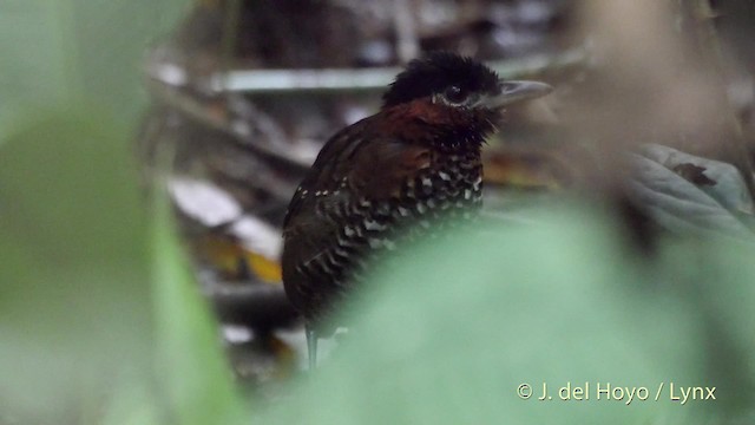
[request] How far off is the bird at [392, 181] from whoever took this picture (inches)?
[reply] 21.9 in
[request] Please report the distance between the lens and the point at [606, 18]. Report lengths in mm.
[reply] 507 mm
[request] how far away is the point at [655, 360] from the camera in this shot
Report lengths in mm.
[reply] 370 mm
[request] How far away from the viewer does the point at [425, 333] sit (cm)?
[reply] 35.8 cm
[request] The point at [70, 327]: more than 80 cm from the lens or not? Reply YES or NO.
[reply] NO
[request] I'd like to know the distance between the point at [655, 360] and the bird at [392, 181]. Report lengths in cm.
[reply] 20.8 cm
